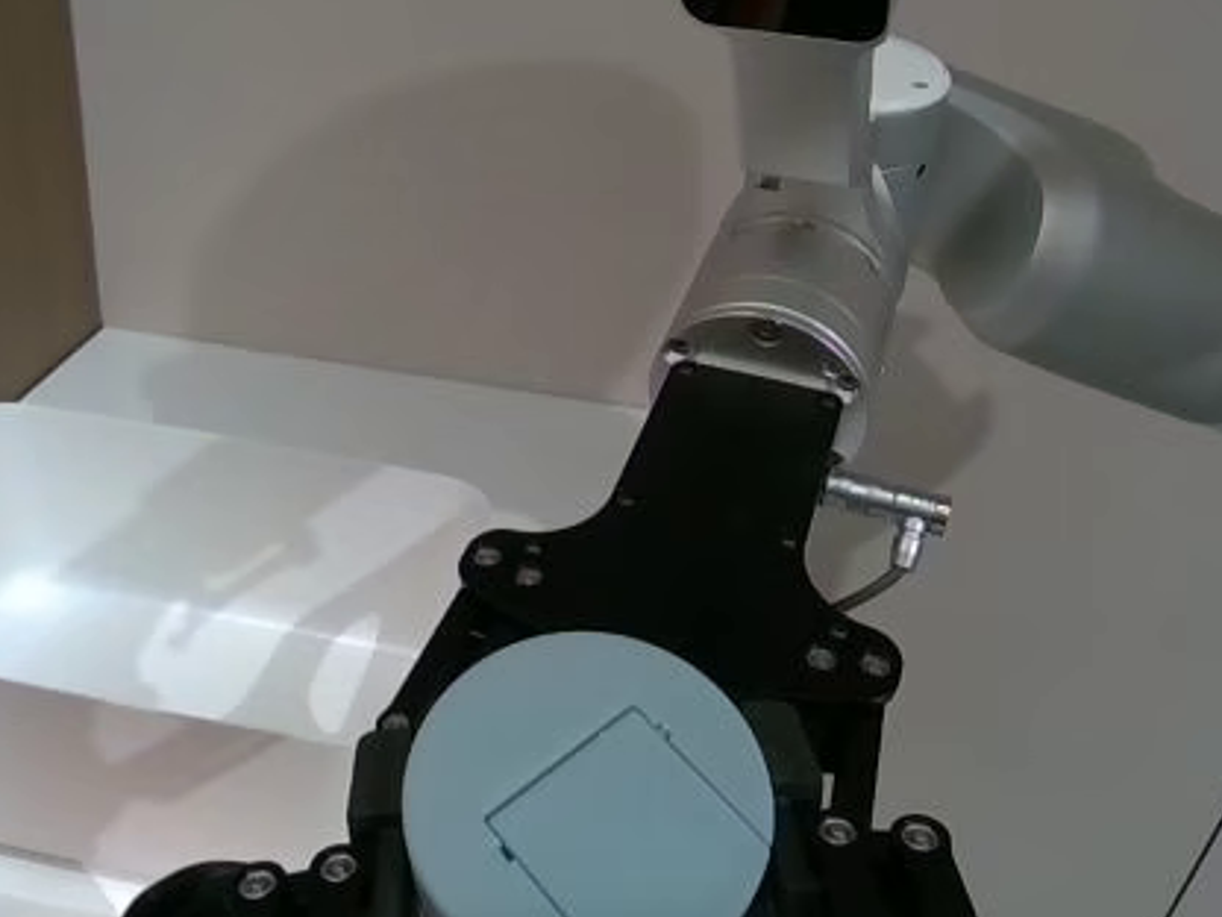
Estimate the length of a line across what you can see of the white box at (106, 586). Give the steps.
Physical span ≈ 22.6 cm
Edges: (59, 856), (135, 425)
Span in the image = √((135 − 59)² + (856 − 425)²) = 438 px
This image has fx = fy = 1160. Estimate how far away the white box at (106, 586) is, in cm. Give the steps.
Depth = focal length × physical span / span in the image = 1160 × 22.6 / 438 = 59.9 cm
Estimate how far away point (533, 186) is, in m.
0.864
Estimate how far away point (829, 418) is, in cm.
27.3
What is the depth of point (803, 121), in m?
0.274
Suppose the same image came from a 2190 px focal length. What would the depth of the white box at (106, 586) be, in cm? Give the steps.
Depth = focal length × physical span / span in the image = 2190 × 22.6 / 438 = 113.0 cm
